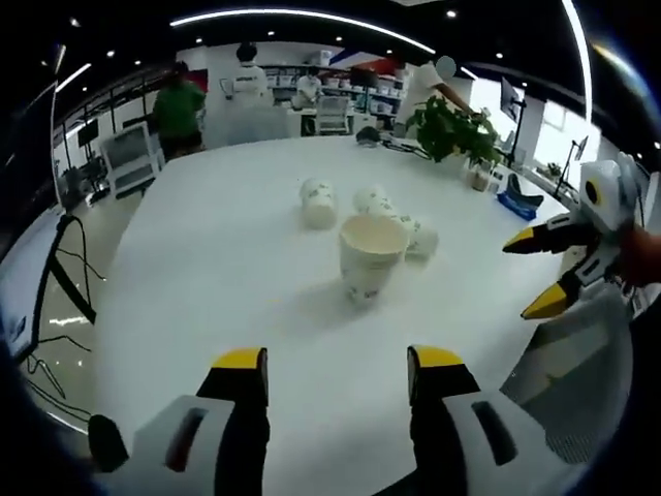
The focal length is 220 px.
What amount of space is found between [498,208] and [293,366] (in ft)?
2.52

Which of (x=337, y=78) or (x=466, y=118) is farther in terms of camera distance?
(x=337, y=78)

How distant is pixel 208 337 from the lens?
218 mm

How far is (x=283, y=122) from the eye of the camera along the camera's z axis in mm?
965

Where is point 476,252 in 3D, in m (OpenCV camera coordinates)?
(0.292, 0.009, 0.386)

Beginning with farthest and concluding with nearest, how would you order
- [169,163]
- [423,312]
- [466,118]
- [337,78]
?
[337,78], [169,163], [466,118], [423,312]

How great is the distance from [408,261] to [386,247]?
5.42 inches

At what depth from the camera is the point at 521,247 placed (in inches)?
7.81

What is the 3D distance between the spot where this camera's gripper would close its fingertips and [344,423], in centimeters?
12.6

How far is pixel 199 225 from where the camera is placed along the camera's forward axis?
1.275ft

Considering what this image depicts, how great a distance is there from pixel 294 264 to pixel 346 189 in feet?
0.95

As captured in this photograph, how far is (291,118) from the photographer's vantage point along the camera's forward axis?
2494mm

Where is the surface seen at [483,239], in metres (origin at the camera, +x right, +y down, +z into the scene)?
(0.348, -0.022, 0.428)

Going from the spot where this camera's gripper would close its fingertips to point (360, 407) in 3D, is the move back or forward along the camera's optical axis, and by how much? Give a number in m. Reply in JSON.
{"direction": "forward", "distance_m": 0.052}

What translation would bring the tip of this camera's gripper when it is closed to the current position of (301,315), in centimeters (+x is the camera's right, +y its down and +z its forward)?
(-4.0, 3.3, 13.5)

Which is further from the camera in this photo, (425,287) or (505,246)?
(425,287)

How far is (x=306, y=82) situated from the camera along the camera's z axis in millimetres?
3160

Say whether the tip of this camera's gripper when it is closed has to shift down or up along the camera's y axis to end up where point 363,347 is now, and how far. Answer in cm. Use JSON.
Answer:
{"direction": "down", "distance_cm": 6.3}

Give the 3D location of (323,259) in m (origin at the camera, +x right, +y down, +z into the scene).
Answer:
(-0.018, 0.018, 0.340)

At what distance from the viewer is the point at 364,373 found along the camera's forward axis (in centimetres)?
20.7

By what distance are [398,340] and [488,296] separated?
192mm

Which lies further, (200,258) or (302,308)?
(200,258)

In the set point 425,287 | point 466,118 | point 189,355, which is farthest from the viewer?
point 466,118

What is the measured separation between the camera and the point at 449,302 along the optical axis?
0.29 meters

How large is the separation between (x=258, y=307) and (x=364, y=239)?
0.16m

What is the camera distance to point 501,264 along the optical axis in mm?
363

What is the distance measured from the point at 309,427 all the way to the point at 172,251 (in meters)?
0.36
